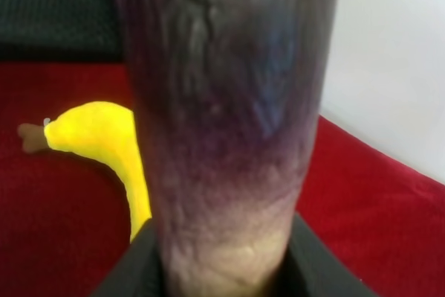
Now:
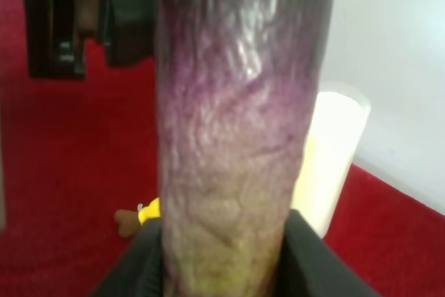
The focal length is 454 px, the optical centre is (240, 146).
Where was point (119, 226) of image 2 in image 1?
[22, 141]
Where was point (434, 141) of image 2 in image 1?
[363, 69]
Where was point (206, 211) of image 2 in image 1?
moved
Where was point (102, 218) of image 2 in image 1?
[6, 132]
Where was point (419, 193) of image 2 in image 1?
[344, 122]
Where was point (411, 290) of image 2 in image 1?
[325, 213]
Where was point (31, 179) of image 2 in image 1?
out of view
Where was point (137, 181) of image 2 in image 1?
[47, 94]
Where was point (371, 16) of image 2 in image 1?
out of view
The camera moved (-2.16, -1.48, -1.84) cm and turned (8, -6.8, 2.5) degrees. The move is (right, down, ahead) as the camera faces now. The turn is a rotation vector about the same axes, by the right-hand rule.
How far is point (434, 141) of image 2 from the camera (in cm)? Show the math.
Same point in image 1: (363, 69)
Lens distortion: small
With the camera's turn undone = (363, 69) rotated by (-8, 6.8, -2.5) degrees = (419, 125)
Parallax in y = 125 - 141 = -16 px
Pixels from centre = 125 - 146 = -21 px
Depth = (focal length * move down - pixels from centre * move ahead) / parallax = (454 * (-1.48) - (-21) * (-1.84)) / (-16) = (-671.92 - 38.64) / (-16) = -710.56 / (-16) = 44.4 cm
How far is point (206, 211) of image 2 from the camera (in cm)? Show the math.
Same point in image 1: it moved, so can't triangulate
Depth ~ 8.8 cm
